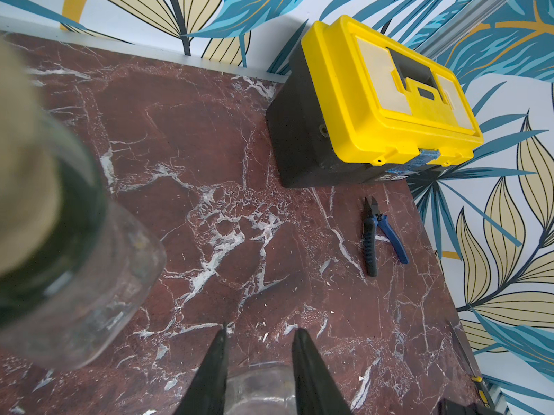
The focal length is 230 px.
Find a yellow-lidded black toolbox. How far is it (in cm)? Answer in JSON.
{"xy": [369, 113], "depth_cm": 24.8}
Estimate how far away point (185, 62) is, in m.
0.38
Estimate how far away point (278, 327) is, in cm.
31.8
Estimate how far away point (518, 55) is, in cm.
45.1
